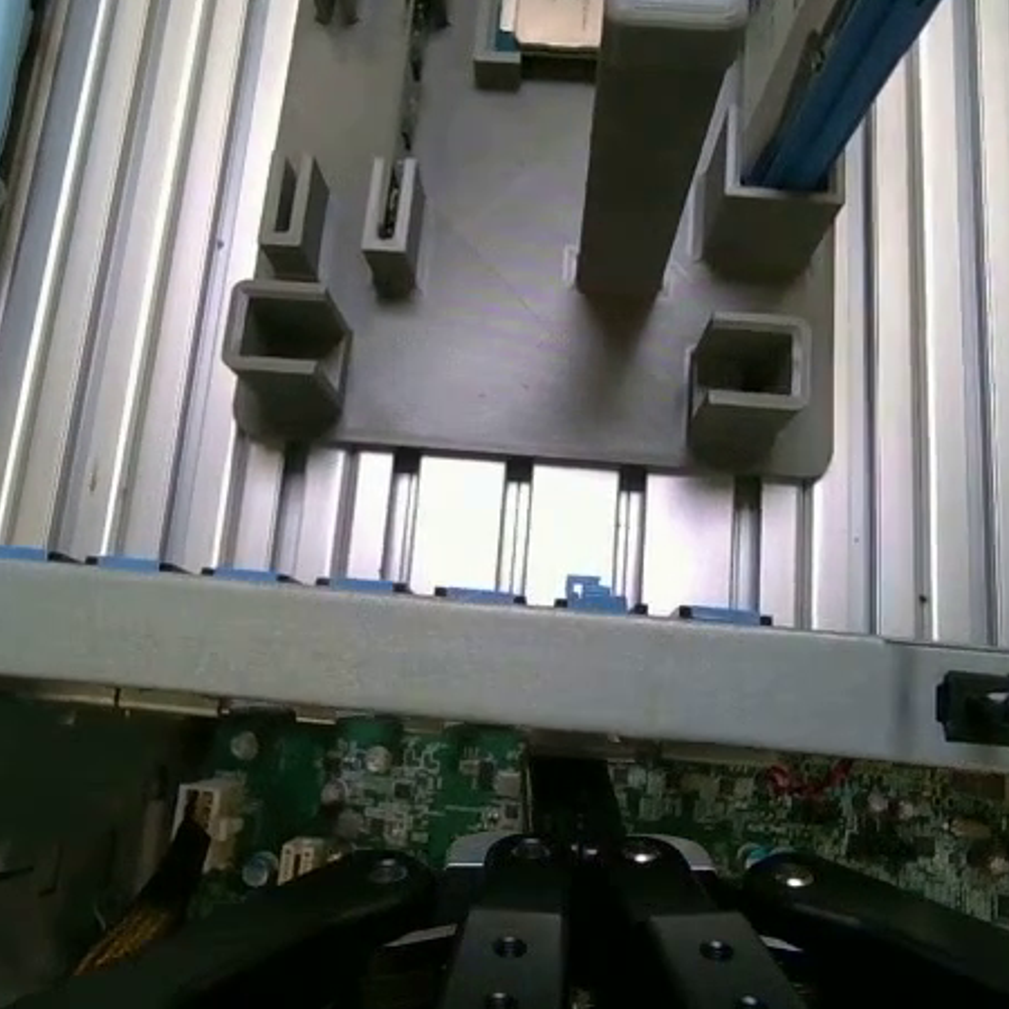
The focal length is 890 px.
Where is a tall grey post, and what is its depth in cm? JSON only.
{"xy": [671, 25], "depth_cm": 17.7}
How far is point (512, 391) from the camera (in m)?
0.308
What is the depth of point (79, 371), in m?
0.319
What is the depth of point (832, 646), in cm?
12.2
